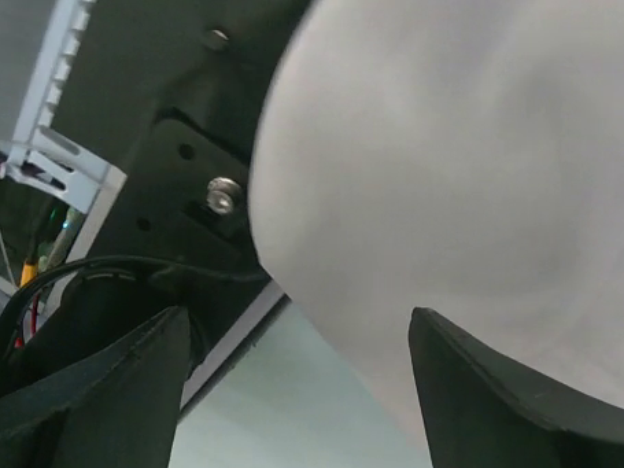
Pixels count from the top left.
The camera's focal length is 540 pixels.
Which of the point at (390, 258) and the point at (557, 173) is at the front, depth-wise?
The point at (557, 173).

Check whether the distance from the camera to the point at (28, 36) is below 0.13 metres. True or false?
False.

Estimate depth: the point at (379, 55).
0.168 metres.

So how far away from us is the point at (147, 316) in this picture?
0.210 metres.

